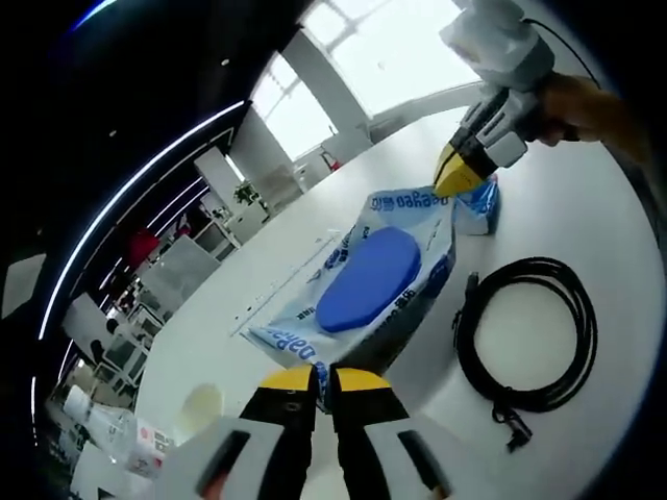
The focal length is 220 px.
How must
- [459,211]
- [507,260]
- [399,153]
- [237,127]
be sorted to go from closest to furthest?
[507,260] < [459,211] < [399,153] < [237,127]

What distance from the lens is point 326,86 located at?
2.251 meters

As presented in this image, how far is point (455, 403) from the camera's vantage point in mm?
114

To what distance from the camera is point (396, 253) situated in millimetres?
162

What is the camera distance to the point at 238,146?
17.233 ft

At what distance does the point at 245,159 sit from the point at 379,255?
21.679 feet

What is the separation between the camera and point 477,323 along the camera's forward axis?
0.490 ft

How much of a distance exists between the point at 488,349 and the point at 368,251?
0.131 m

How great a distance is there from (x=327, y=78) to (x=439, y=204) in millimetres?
3076

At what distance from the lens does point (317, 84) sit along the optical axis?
231.6 cm

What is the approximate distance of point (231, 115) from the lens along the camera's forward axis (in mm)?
3996

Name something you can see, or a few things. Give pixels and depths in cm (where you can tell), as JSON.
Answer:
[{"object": "white table", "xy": [584, 198]}, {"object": "small blue packet", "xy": [480, 205], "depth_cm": 21.3}, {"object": "coiled black cable", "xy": [532, 333]}]

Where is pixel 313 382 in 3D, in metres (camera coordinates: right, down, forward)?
(-0.008, 0.056, 0.094)

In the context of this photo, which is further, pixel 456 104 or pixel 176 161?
pixel 176 161

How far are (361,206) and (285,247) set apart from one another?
213mm

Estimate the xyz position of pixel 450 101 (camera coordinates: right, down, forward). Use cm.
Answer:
(112.5, -152.2, 140.5)

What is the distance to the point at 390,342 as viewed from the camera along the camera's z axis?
0.379ft

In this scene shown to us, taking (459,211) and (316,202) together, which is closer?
(459,211)
